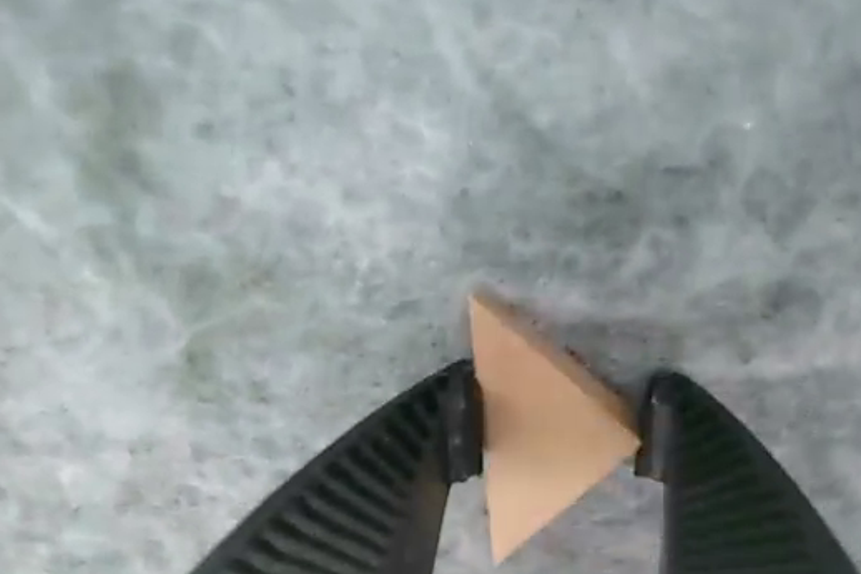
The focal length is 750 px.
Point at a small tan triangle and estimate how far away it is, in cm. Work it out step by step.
Position in the image: (539, 445)
Edges: (484, 428), (631, 414)
Size in the image = √((631 − 484)² + (428 − 414)²) = 148 px
Actual size ≈ 2.3 cm
Depth = focal length × actual size ÷ size in the image = 750 × 2.3 ÷ 148 = 11.7 cm
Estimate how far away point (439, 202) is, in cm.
11.1
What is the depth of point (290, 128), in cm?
10.6
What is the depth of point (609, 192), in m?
0.110
